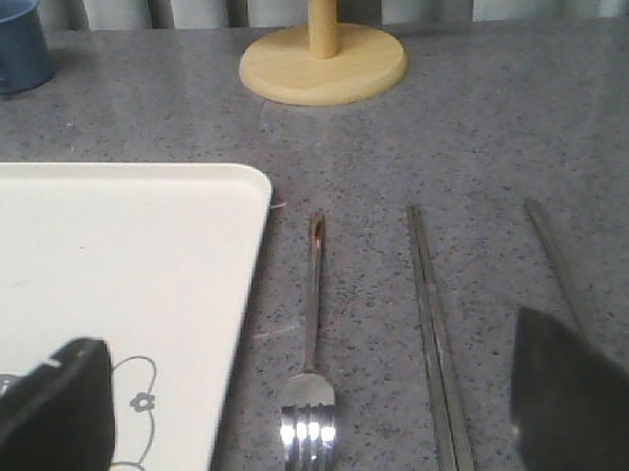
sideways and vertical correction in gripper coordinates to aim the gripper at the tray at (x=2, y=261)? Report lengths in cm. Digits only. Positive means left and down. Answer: [+18.5, +10.7]
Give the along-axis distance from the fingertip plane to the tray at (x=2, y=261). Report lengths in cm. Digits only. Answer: 26.6
